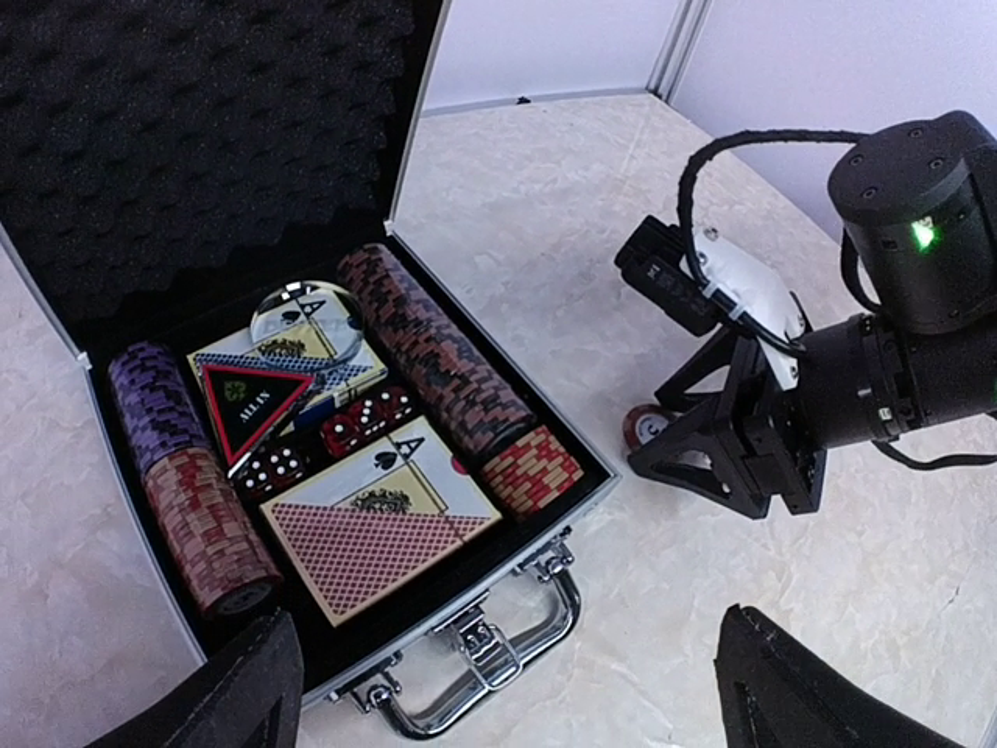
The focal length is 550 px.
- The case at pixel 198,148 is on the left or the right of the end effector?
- left
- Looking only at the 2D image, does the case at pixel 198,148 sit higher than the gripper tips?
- yep
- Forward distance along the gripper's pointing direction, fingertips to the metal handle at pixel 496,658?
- 0.076 metres
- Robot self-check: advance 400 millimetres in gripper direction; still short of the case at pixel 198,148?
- nope
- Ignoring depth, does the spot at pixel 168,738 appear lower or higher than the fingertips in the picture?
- lower
